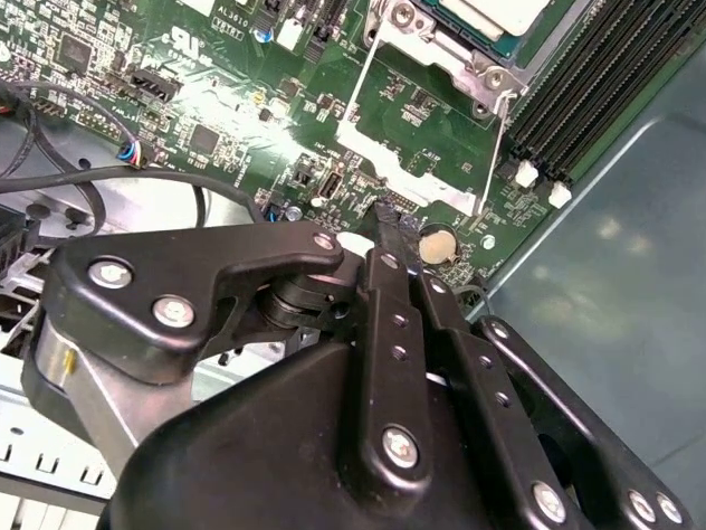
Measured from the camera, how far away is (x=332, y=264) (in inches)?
4.53

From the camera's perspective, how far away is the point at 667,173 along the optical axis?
0.571ft

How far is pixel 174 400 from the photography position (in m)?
0.069

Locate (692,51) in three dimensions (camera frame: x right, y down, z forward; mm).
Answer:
(141, -88, 183)

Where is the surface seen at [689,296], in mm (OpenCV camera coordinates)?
(112, 11, 147)

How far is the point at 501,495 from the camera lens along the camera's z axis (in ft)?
0.218

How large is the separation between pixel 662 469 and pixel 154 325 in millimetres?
149

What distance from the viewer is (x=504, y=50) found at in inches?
6.93

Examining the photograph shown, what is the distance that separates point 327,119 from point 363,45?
3.3cm

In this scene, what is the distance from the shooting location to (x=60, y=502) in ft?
0.675

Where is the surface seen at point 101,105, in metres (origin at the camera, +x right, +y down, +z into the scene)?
(-0.101, -0.064, 0.175)

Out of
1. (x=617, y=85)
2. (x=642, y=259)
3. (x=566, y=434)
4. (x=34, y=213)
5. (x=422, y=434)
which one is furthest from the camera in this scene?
(x=34, y=213)

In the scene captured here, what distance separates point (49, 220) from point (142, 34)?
11.5 cm

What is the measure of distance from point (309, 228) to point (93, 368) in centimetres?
6.4

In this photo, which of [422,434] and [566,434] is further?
[566,434]

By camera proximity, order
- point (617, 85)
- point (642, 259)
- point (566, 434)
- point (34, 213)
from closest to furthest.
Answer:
point (566, 434) → point (642, 259) → point (617, 85) → point (34, 213)

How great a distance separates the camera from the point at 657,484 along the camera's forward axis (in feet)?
0.289

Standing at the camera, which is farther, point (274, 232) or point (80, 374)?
point (274, 232)

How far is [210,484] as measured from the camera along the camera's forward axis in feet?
0.171

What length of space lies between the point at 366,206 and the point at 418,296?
10.3 centimetres

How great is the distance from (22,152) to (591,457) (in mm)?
234

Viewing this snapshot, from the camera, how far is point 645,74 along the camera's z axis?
0.186m
